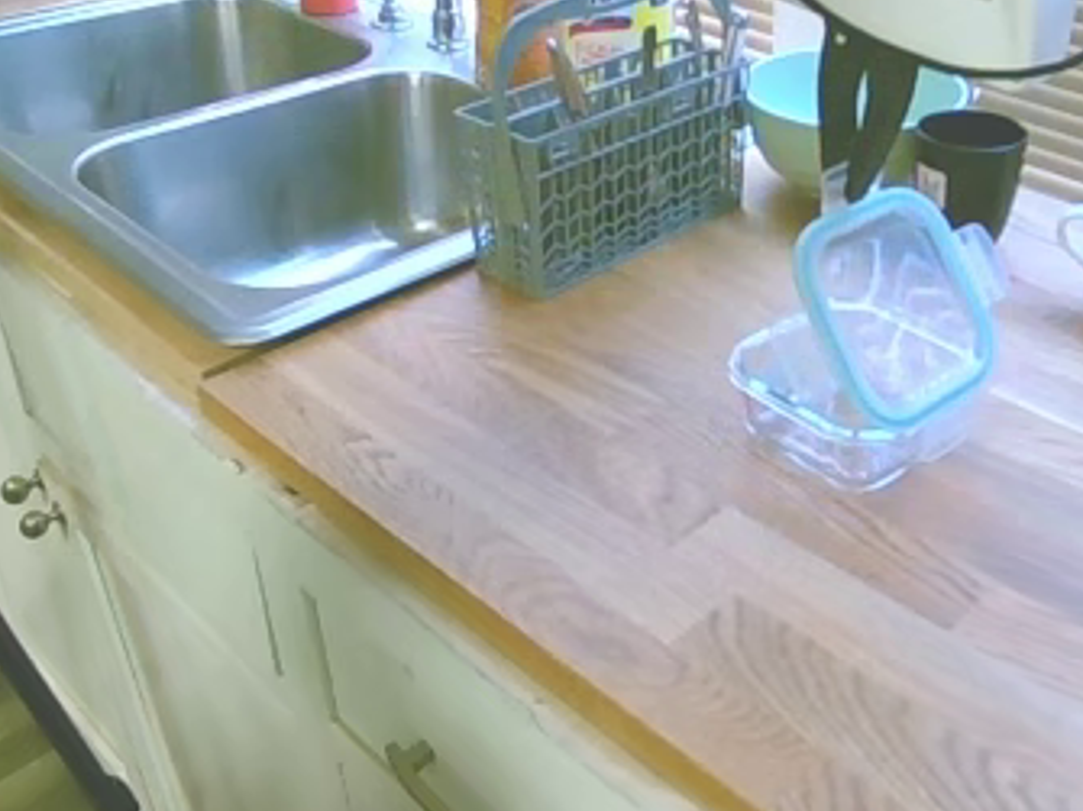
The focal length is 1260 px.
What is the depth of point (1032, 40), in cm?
57.2
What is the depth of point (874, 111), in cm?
66.2
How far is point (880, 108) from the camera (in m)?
0.66
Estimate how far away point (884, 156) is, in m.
0.69
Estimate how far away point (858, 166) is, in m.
0.68
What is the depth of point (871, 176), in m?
0.69
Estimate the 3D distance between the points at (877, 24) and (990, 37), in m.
0.07
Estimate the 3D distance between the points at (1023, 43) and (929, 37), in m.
0.05
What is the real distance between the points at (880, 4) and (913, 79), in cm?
4.9
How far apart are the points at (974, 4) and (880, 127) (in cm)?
9.5
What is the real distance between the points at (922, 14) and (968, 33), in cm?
2.7
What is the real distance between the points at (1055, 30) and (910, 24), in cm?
7.4
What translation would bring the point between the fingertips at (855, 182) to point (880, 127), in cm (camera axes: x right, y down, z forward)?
0.9, -2.6, -3.8
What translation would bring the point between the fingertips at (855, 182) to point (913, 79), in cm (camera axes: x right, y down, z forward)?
2.5, -5.0, -4.5
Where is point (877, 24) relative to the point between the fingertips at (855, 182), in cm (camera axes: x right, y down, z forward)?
0.3, -7.4, -7.0
